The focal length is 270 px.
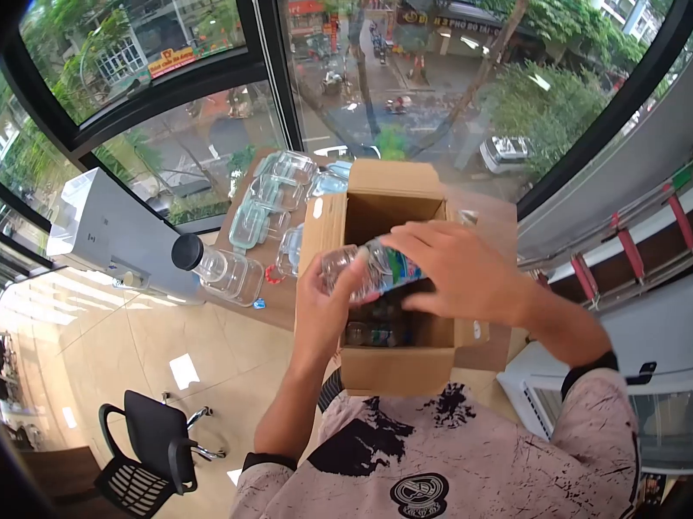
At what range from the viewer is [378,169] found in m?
0.440

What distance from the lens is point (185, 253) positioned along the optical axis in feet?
1.624

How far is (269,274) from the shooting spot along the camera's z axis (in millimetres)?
747

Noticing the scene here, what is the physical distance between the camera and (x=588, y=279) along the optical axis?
826mm

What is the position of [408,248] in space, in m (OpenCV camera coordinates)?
(0.059, -0.010, 0.251)

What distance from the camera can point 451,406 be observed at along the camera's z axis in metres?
0.379

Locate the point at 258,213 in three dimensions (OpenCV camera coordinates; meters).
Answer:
(-0.269, -0.139, 0.777)

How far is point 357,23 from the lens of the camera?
3065mm

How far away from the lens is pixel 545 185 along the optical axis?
89.3cm

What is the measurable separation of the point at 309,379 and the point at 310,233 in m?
0.229

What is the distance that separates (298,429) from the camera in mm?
318

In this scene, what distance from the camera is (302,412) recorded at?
12.09 inches

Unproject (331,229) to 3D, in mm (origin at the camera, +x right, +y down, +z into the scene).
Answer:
(-23, -47, 414)
